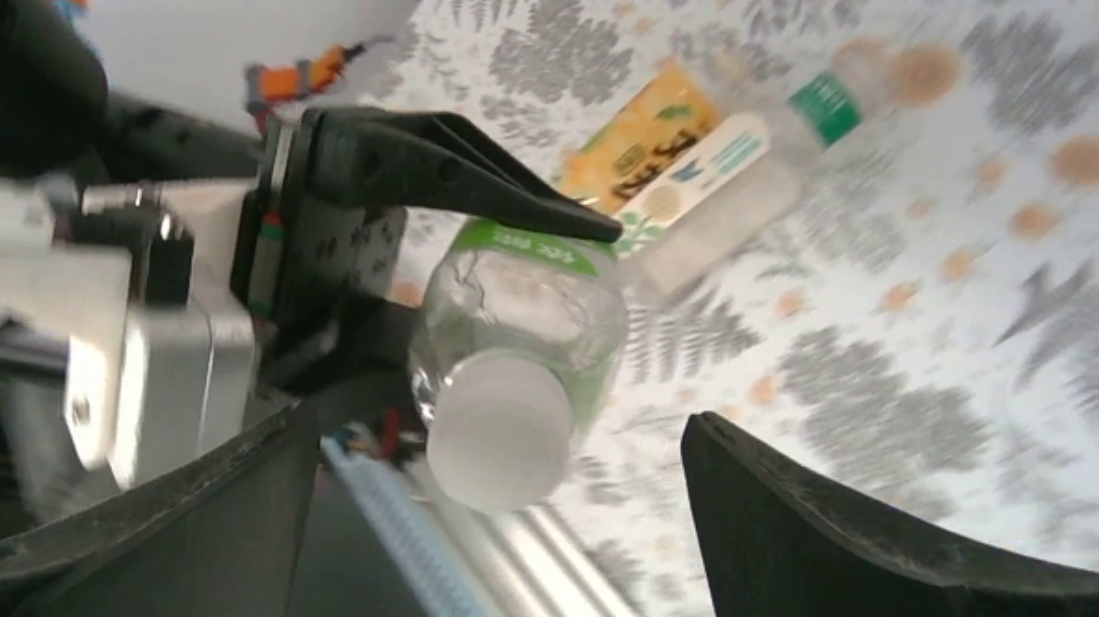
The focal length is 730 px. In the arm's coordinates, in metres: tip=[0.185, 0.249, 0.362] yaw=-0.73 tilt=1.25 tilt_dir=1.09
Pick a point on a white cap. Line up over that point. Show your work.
White cap: at (501, 430)
Where the gripper would land: (533, 431)
Offset right in the image ≈ -0.007 m
Offset up in the image ≈ 0.000 m
Image right, in the arm's axes = (cos(yaw), sin(yaw)) = (cos(-0.73), sin(-0.73)) = (0.745, -0.667)
Image up, in the arm's axes = (-sin(yaw), cos(yaw)) = (0.667, 0.745)
Move = offset right × image right + offset up × image up = -0.007 × (0.745, -0.667) + 0.000 × (0.667, 0.745) = (-0.005, 0.005) m
New position = tip + move = (0.185, 0.249) + (-0.005, 0.005) = (0.180, 0.254) m
Distance to move = √((-0.005)² + 0.005²) = 0.007 m
Lined up before the move (within 0.02 m)? 0.007 < 0.02, so yes
